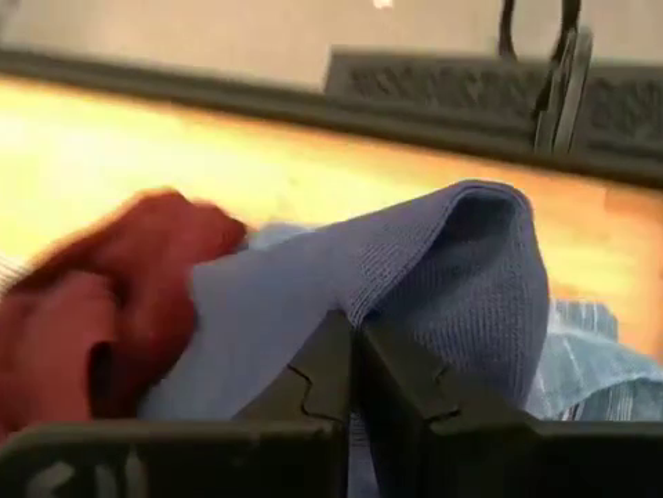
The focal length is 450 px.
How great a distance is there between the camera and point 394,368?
75 millimetres

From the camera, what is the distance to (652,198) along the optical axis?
253 mm

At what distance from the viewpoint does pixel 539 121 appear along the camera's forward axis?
26.4 cm

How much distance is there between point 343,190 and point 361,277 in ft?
0.63

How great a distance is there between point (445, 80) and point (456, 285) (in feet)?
0.74

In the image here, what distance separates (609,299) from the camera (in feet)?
0.79

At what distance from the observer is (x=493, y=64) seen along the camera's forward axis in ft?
0.96

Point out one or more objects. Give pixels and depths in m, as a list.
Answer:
- grey-blue cloth (416, 299): 0.107 m

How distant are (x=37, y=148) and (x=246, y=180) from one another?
192mm

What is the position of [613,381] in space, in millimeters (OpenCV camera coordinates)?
(108, 51, 176)

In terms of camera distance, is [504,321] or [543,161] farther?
[543,161]

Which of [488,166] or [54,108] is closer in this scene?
[488,166]

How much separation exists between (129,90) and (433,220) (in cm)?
32.8

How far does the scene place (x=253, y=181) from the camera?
1.008ft

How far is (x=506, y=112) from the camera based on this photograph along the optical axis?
27.5cm

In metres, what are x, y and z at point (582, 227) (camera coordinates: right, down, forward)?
(0.139, -0.012, 0.256)

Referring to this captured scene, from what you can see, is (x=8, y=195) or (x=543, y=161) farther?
(x=8, y=195)

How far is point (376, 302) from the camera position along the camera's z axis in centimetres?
10.0
